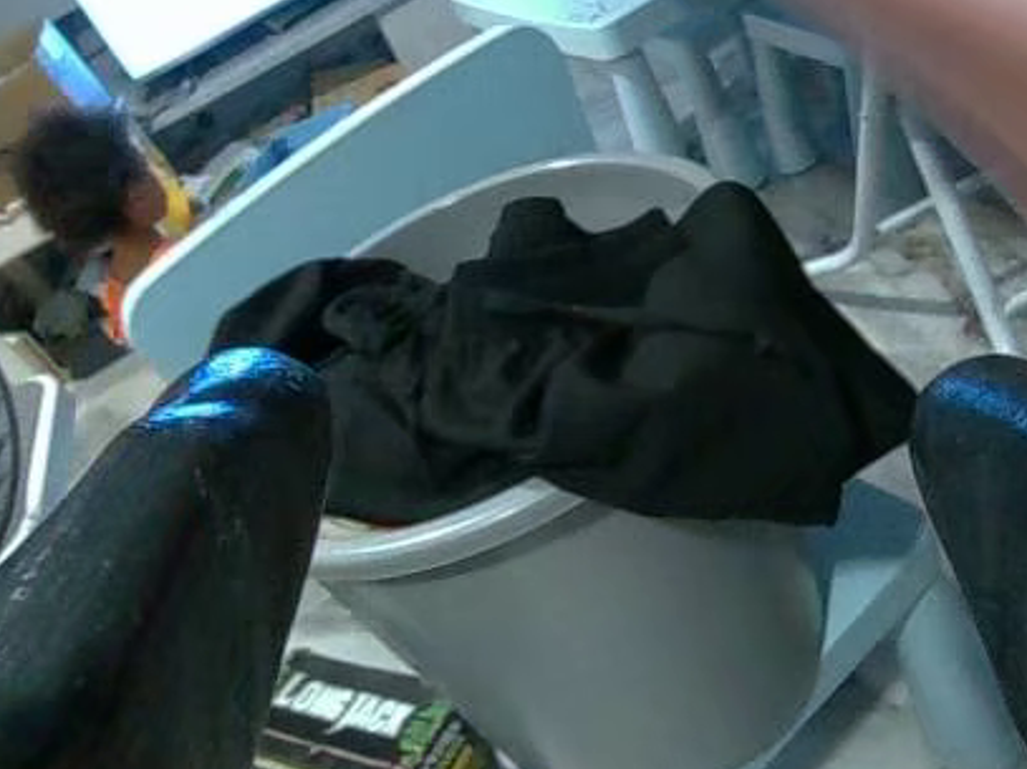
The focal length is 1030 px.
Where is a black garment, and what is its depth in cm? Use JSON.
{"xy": [657, 364], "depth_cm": 41.5}
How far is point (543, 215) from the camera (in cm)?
49.2
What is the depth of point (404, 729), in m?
0.932
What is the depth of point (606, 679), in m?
0.536
